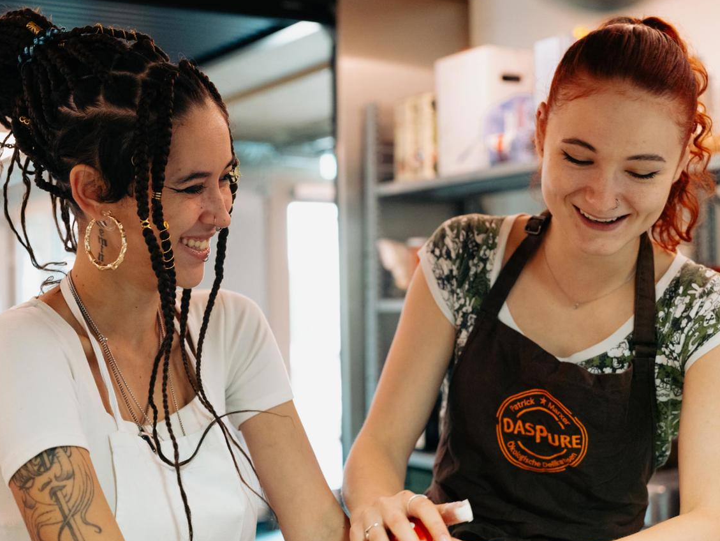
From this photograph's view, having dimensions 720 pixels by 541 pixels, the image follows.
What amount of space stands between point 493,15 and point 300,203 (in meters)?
1.66

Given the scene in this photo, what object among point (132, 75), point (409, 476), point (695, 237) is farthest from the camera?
point (409, 476)

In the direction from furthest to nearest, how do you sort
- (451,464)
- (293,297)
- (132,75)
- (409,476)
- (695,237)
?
(293,297) → (409,476) → (695,237) → (451,464) → (132,75)

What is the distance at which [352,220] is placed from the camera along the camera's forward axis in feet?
10.2

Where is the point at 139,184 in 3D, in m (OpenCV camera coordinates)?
(-0.30, -0.12, 1.20)

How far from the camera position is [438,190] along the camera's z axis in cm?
290

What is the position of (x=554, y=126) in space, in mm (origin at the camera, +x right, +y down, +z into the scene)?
(302, -223, 1373)

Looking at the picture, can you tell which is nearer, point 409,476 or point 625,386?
point 625,386

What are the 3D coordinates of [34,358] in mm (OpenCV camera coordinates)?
(-437, 118, 1180)

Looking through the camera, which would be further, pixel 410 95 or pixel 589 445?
pixel 410 95

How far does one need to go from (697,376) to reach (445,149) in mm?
1575

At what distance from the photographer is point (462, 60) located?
2744 mm

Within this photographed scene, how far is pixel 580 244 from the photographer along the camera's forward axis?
136 cm

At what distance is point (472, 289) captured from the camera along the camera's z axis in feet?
5.04

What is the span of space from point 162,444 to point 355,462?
0.34 metres

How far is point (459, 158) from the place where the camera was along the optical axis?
2.74m

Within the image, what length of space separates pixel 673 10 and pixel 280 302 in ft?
7.82

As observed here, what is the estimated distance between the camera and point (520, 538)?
1.40 metres

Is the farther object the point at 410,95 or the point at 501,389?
the point at 410,95

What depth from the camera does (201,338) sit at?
4.42 feet

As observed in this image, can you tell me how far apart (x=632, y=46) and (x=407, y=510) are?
2.48ft

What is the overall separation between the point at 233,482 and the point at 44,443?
12.5 inches

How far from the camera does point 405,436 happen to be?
149 cm
